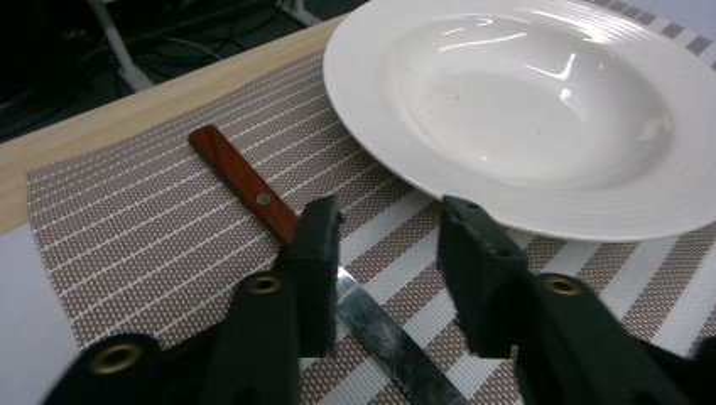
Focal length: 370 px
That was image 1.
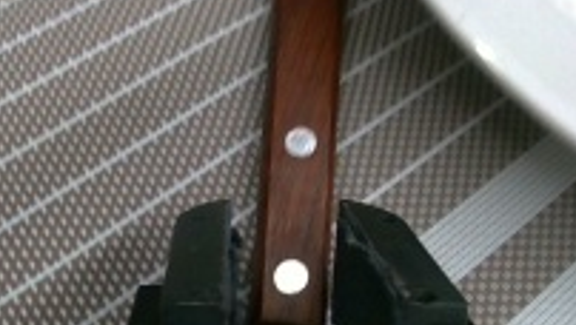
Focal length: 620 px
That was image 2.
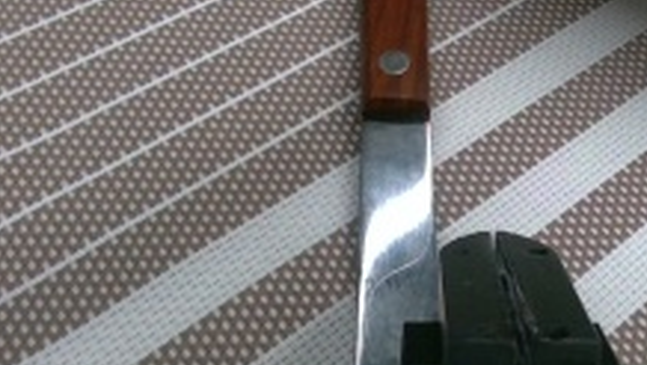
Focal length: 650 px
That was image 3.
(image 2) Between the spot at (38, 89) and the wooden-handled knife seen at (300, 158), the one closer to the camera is the wooden-handled knife seen at (300, 158).
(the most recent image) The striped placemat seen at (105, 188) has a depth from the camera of 12.8 centimetres.
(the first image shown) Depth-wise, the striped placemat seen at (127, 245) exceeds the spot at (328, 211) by 6.5 centimetres.
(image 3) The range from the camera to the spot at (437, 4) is 14.6 centimetres.
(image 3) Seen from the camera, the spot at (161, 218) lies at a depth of 12.4 centimetres.
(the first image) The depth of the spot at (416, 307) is 14.8 centimetres.
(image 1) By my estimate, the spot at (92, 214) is 16.7 centimetres from the camera.
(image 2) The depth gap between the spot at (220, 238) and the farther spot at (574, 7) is 6.1 centimetres.
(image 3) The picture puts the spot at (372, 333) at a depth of 10.7 centimetres.
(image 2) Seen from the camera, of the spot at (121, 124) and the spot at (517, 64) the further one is the spot at (121, 124).
